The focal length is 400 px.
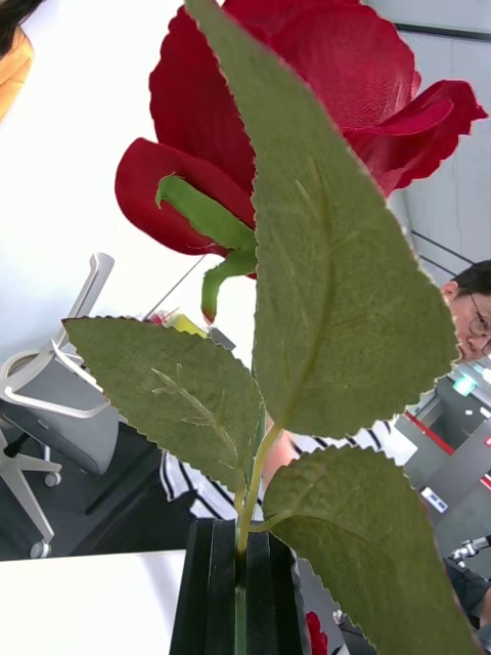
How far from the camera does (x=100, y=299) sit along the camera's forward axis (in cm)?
213.6

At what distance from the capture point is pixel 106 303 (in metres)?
2.18

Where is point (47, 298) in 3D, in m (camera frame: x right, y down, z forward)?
(-0.947, -0.143, 1.936)

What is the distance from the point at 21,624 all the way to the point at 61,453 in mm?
963

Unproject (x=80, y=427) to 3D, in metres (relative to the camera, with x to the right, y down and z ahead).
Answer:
(-0.581, 0.356, 1.428)

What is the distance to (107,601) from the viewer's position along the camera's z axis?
1.917 ft

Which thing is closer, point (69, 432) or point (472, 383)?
point (69, 432)

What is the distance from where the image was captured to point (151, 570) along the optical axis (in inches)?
27.99

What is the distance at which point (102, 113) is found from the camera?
154.1 cm

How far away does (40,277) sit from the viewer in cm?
183.4

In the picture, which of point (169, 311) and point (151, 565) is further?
point (169, 311)

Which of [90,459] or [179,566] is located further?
[90,459]

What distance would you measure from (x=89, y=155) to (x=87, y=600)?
5.113ft

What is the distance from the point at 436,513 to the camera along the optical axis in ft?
15.22

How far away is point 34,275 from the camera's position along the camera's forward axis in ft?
5.93

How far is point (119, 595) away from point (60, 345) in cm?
88.1

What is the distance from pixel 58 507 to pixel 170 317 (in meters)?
1.22
